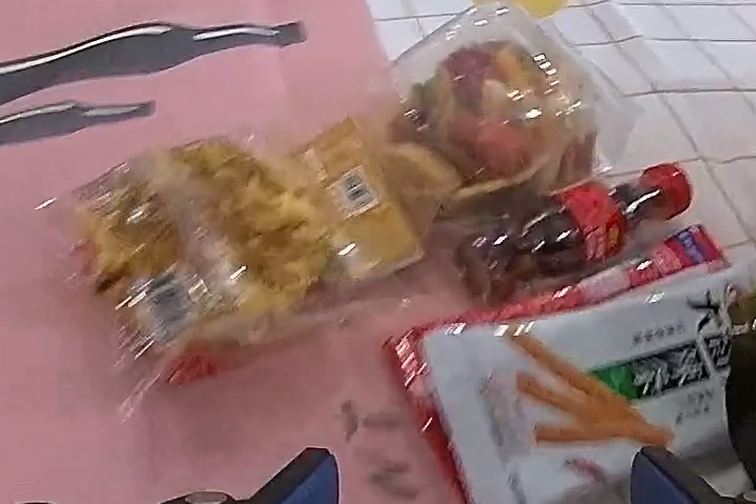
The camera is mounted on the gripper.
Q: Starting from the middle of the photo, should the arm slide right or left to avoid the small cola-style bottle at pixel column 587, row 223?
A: Left
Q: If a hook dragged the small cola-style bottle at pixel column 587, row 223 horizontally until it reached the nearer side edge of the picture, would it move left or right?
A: Right
